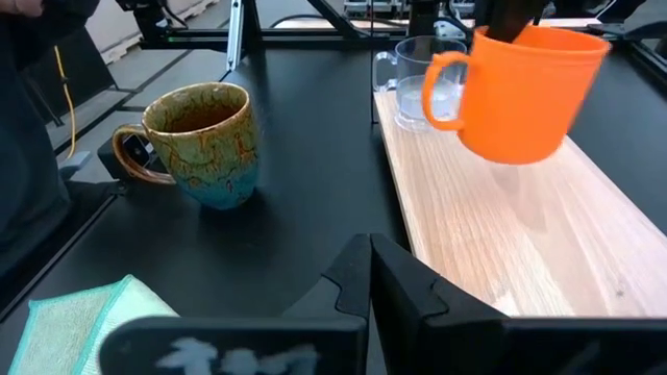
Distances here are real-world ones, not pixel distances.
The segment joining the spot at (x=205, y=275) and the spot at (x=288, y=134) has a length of two hundred thirty-two millimetres.
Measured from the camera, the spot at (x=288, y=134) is four hundred seventy-four millimetres away.
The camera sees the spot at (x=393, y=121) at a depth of four hundred six millimetres.
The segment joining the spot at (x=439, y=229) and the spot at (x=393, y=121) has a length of one hundred sixty-eight millimetres.
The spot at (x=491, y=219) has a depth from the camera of two hundred ninety millimetres.
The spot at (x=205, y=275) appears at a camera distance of three hundred eleven millimetres.
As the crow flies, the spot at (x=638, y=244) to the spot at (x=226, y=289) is three hundred thirty-nine millimetres.
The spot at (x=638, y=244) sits two hundred sixty millimetres from the camera.
